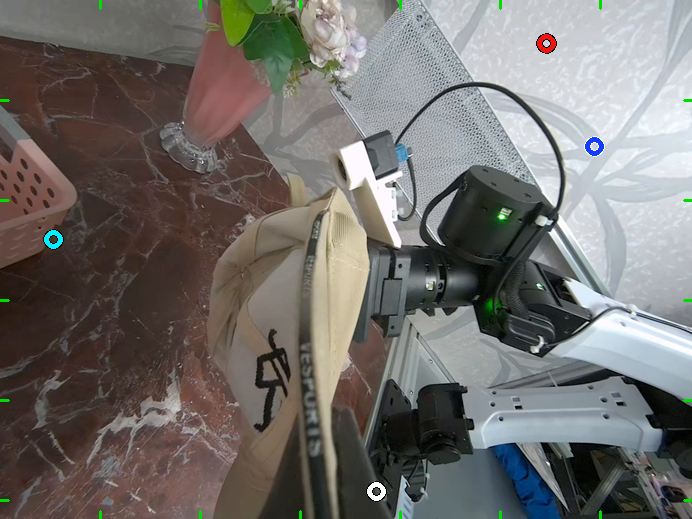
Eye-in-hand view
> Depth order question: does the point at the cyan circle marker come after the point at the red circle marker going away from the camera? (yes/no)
No
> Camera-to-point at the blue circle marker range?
54.2 centimeters from the camera.
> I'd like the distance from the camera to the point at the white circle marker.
6.2 centimeters from the camera.
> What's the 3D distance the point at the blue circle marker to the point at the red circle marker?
About 18.5 centimeters.
